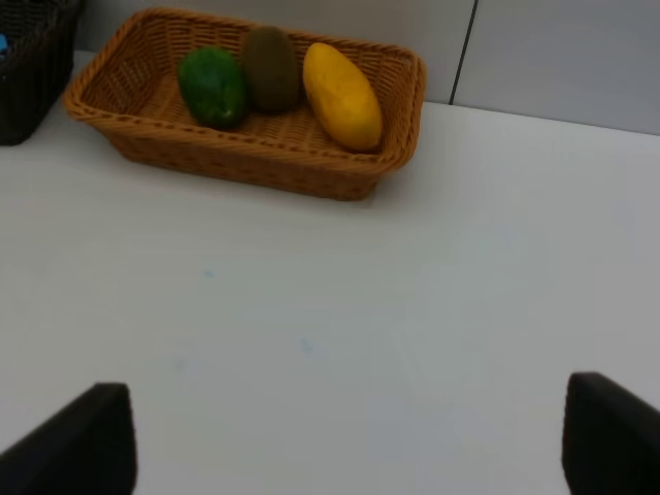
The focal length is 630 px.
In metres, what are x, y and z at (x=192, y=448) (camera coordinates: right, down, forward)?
(-0.088, 0.125, 0.397)

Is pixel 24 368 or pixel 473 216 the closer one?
pixel 24 368

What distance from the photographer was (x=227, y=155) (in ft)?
1.740

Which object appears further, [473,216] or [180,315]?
[473,216]

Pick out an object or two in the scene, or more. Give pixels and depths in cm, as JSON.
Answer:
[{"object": "tan basket", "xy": [258, 170], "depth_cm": 54.3}]

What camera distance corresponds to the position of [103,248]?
50.5cm

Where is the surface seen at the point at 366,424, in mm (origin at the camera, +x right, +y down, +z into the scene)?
(22, 116, 418)

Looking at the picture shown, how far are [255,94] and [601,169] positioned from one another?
1.146 feet

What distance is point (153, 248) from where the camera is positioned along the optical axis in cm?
50.9

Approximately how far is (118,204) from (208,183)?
8.0 centimetres

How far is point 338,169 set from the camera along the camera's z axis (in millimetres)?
504

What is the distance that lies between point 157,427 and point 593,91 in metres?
0.525

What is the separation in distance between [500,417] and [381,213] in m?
0.207

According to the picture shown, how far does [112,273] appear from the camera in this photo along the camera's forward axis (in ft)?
1.600

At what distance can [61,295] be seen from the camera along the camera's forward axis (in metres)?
0.470

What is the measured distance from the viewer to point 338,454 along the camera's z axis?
40.3 centimetres

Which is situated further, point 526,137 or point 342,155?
point 526,137

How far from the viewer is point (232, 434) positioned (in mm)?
406
